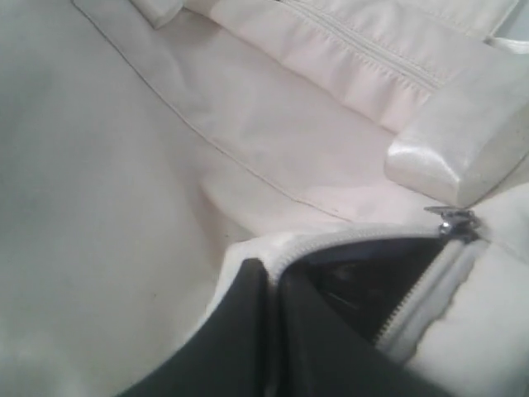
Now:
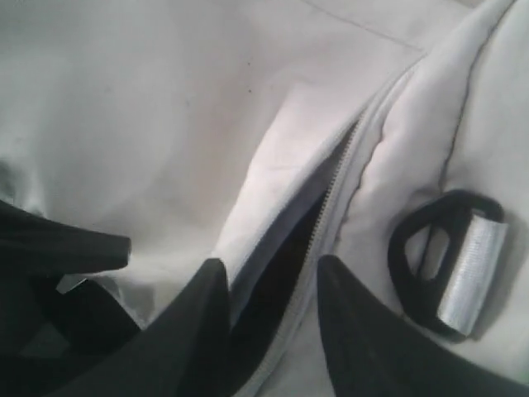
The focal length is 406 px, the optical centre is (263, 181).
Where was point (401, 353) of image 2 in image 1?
on the gripper
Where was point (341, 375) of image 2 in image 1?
on the gripper
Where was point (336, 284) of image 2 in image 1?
on the gripper
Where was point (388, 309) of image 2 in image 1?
on the gripper
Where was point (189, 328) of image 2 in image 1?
on the gripper
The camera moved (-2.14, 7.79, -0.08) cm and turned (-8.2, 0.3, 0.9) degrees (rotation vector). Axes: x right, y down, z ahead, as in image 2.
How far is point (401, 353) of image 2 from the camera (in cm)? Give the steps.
In image 1: it moves with the camera, so can't triangulate
Depth by eye ≈ 7.0 cm
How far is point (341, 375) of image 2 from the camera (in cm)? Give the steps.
In image 1: it moves with the camera, so can't triangulate
Depth by eye ≈ 9.1 cm
